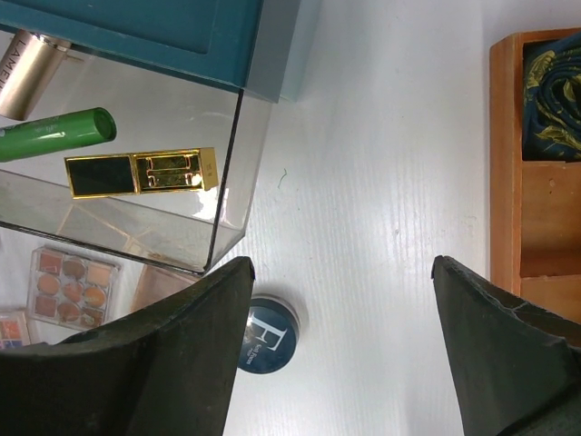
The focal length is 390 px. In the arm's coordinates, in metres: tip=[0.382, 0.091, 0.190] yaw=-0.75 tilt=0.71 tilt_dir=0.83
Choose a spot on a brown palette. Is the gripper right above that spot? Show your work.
Brown palette: at (71, 279)
Where the gripper would land: (346, 201)
Error right in the image ≈ -0.241 m
Error up in the image ≈ -0.067 m
Image right, in the arm's axes = (cos(yaw), sin(yaw)) = (cos(-0.75), sin(-0.75)) = (0.732, -0.682)
Image up, in the arm's axes = (-sin(yaw), cos(yaw)) = (0.682, 0.732)
Move = error right * image right + error up * image up = -0.241 * (0.732, -0.682) + (-0.067) * (0.682, 0.732) = (-0.222, 0.115) m
Target = tip + move = (0.382, 0.091) + (-0.222, 0.115) = (0.160, 0.206) m
Length of the move = sqrt((-0.222)^2 + 0.115^2) = 0.250 m
Lined up (within 0.02 m)? 0.250 >= 0.02, so no
